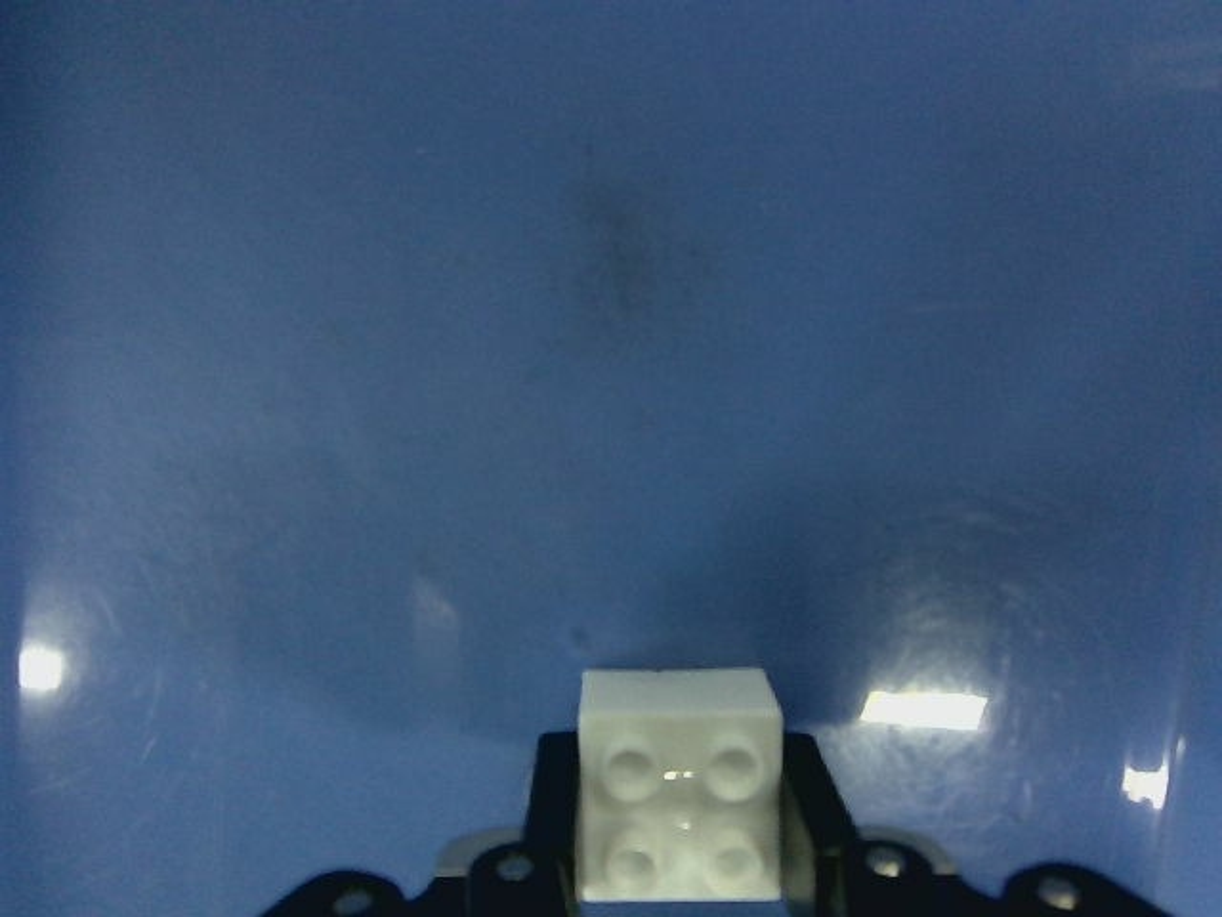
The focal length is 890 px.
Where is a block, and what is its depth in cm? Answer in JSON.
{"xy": [680, 746], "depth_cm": 14.2}
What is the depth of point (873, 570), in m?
0.157
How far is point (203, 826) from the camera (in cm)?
16.5
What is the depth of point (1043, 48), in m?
0.146
